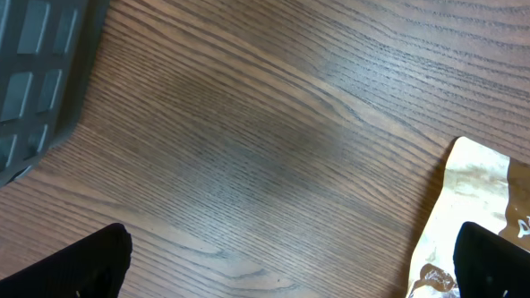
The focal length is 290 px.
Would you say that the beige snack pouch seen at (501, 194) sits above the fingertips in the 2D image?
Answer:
Yes
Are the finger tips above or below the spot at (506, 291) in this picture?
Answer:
Above
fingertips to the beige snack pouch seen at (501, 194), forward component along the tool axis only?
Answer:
110 mm
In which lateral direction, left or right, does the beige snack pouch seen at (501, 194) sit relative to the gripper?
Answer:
Right
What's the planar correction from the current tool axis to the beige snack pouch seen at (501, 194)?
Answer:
169 mm to the right and 65 mm down
